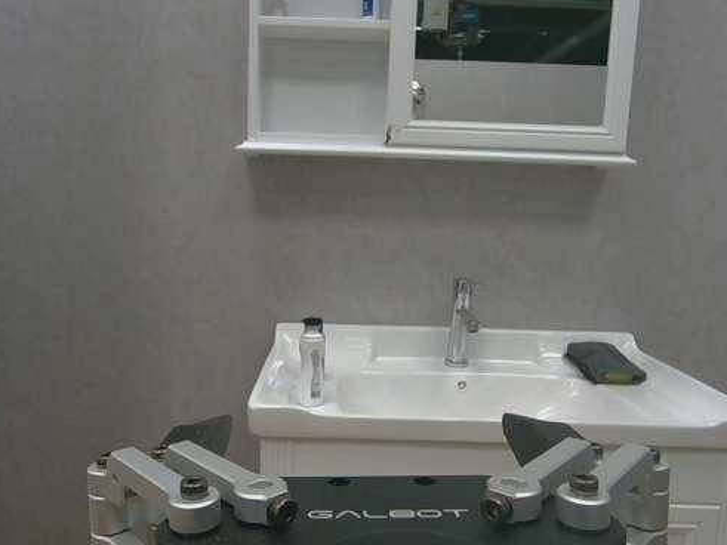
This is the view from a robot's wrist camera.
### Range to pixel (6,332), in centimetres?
127.1 centimetres, roughly.

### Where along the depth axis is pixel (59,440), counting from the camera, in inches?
It's about 51.5 inches away.

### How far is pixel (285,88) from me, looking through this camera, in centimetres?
About 122.1 centimetres from the camera.

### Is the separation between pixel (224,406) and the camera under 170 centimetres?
Yes.

